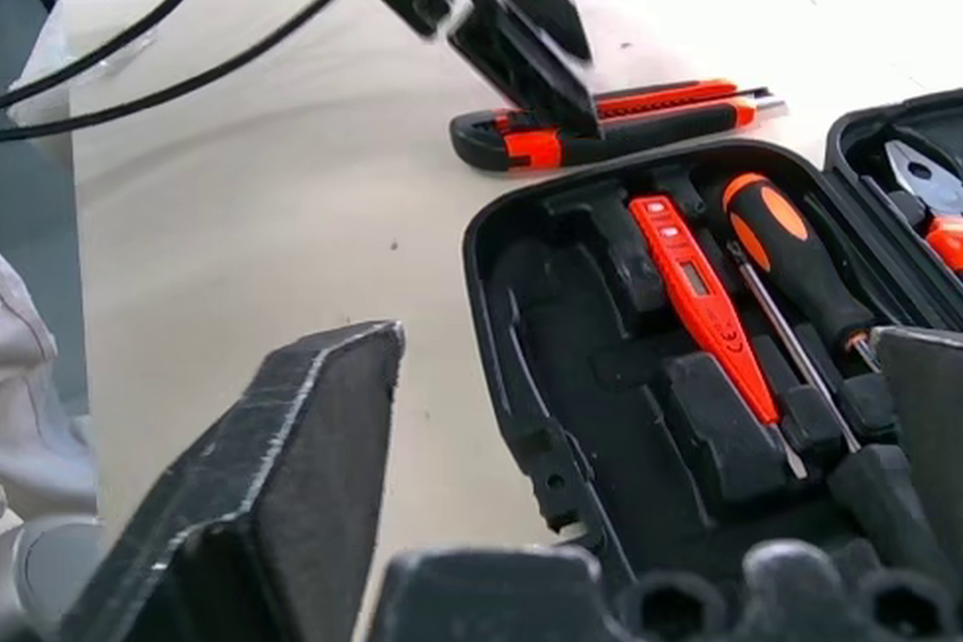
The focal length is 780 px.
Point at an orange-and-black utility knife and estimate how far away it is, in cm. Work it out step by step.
Pixel: (650, 117)
Endpoints: (456, 149), (779, 100)
Size in the image = √((779 - 456)² + (149 - 100)²) = 327 px
True size ≈ 14.4 cm
Distance from the camera = focal length · true size / size in the image = 780 · 14.4 / 327 = 34.3 cm
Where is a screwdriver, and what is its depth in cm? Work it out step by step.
Pixel: (778, 239)
Endpoints: (785, 292), (828, 255)
Size in the image = √((828 - 785)² + (292 - 255)²) = 57 px
True size ≈ 2.0 cm
Distance from the camera = focal length · true size / size in the image = 780 · 2.0 / 57 = 27.4 cm
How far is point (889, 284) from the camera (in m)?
0.27
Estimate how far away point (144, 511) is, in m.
0.06
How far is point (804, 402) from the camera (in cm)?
23.5
